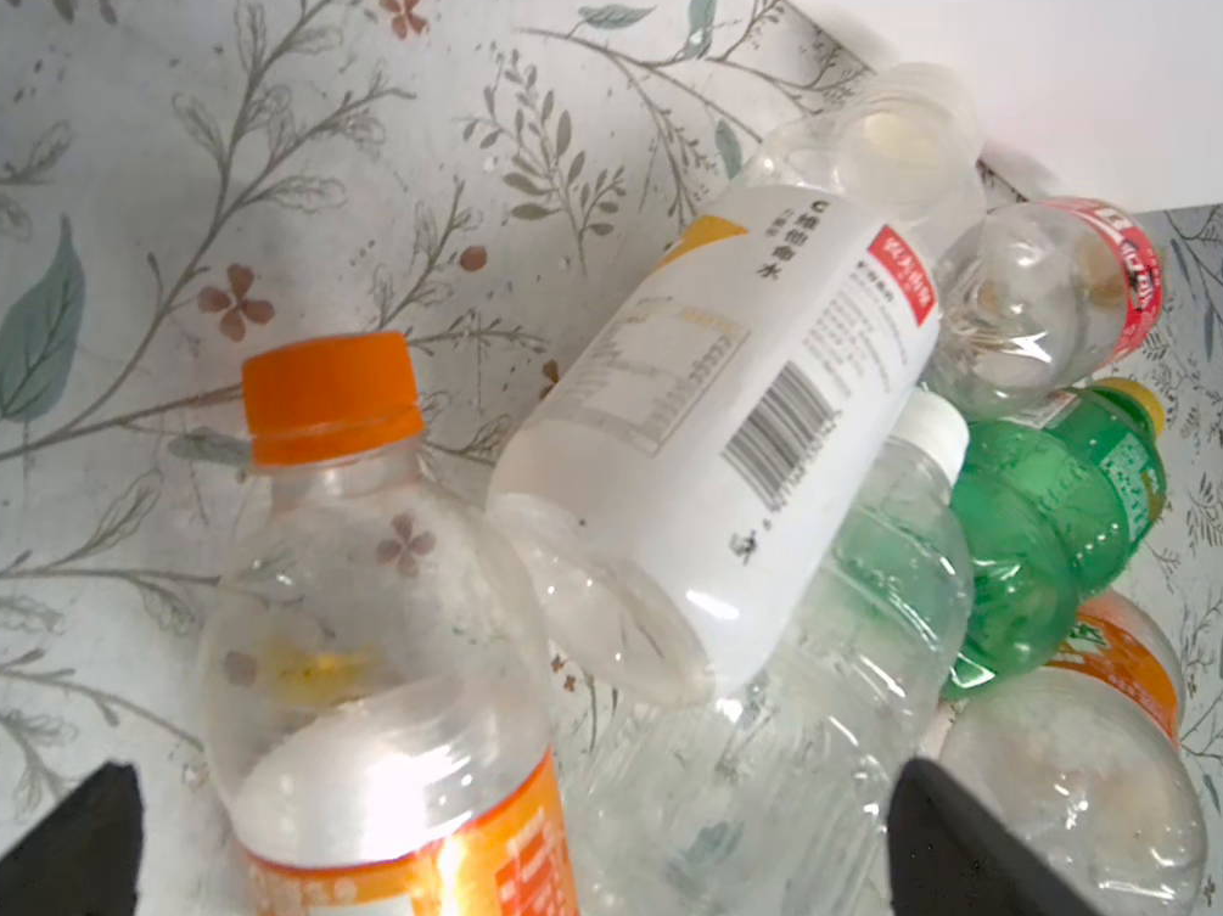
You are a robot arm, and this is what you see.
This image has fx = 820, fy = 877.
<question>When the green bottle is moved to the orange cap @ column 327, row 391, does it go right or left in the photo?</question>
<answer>Left</answer>
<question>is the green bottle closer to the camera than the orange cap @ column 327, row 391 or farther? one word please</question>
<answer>Farther</answer>
